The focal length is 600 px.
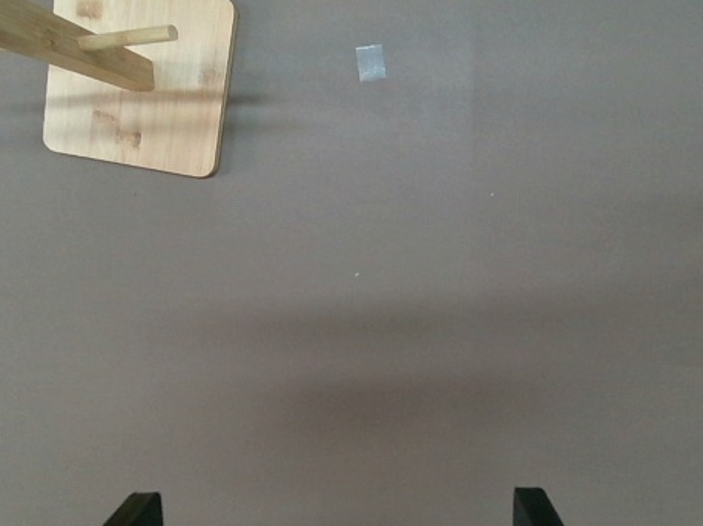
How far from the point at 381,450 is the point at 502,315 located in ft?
0.59

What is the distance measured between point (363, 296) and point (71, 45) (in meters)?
0.31

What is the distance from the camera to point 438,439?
579 mm

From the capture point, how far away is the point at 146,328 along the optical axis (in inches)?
23.06

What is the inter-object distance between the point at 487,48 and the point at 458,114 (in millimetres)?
63

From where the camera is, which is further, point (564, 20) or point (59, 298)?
point (59, 298)

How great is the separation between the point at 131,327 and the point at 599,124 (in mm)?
480

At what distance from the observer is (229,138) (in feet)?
1.82

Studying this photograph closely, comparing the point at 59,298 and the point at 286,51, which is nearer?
the point at 286,51

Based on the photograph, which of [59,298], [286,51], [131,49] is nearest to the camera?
[131,49]

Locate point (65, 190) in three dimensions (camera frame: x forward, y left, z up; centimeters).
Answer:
(57.4, 27.0, 6.8)

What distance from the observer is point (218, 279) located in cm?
57.4

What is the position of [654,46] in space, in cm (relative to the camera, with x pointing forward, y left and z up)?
(51.8, -27.0, 19.2)

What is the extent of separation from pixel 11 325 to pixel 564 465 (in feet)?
1.84

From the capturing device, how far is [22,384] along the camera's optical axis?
0.60m

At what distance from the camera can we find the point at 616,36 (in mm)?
520

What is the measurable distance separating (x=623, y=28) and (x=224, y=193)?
0.39 m

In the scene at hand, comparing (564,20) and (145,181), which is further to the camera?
(145,181)

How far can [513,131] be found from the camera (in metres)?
0.54

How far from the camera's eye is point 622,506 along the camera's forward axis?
0.57m

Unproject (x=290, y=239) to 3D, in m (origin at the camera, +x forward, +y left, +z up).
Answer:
(0.564, 0.056, 0.021)

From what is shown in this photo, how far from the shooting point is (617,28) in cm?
51.9

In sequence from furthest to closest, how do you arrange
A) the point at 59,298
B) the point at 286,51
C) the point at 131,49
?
the point at 59,298, the point at 286,51, the point at 131,49
